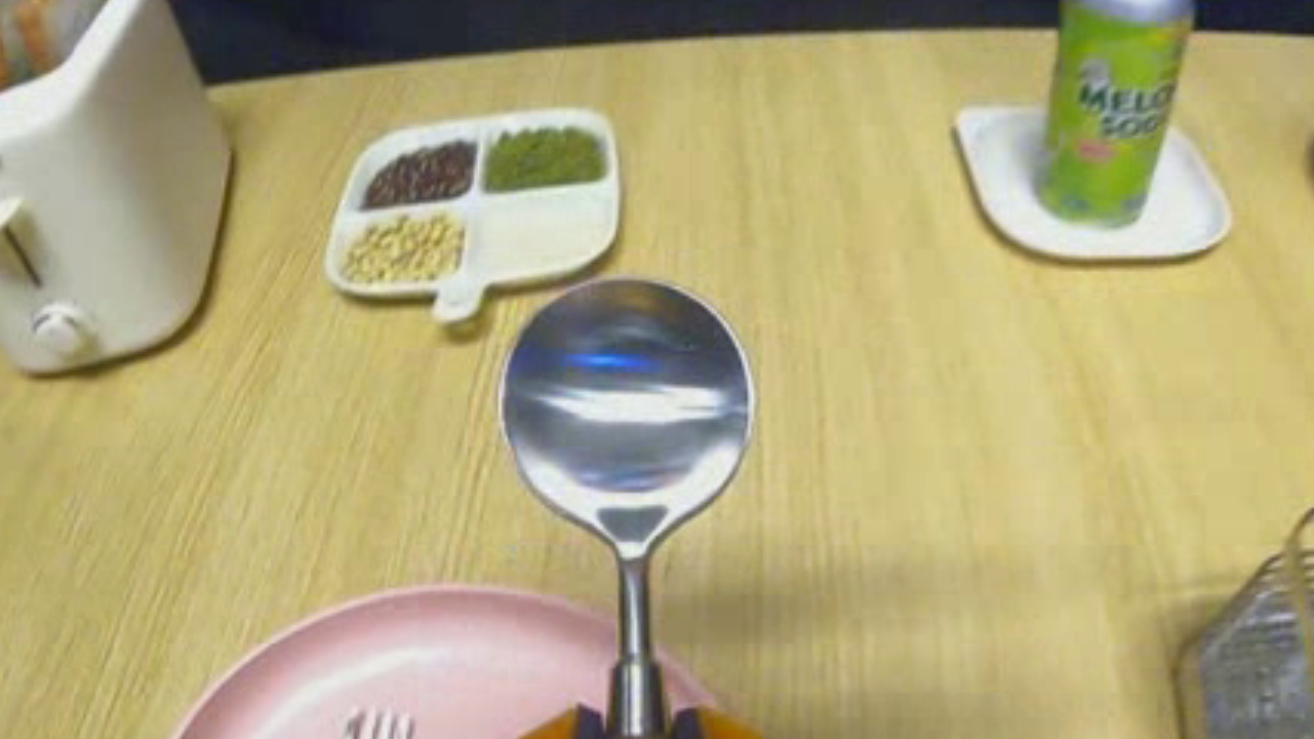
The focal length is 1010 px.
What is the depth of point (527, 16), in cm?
80.6
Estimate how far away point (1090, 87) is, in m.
0.429
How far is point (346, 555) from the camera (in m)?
0.393
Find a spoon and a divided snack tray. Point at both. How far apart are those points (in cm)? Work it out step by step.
Spoon: pixel (607, 463), depth ≈ 15.2 cm
Divided snack tray: pixel (540, 232), depth ≈ 52.7 cm
Difference in the image plane ≈ 9.0 cm
Depth difference = 52.7 - 15.2 = 37.5 cm
Total distance = sqrt(difference in the image plane^2 + depth difference^2) = sqrt(9.0^2 + 37.5^2) = 38.6 cm
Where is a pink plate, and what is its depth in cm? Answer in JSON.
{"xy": [484, 663], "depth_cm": 33.7}
